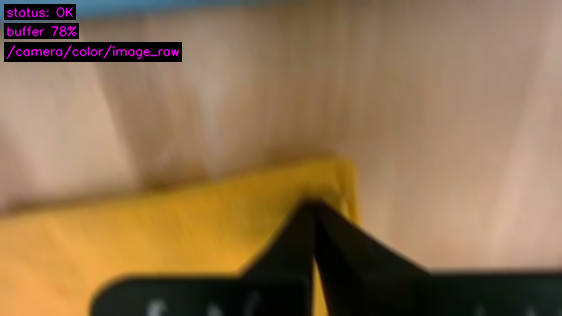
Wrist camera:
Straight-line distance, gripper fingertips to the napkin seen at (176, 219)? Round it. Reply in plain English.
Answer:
2 inches.
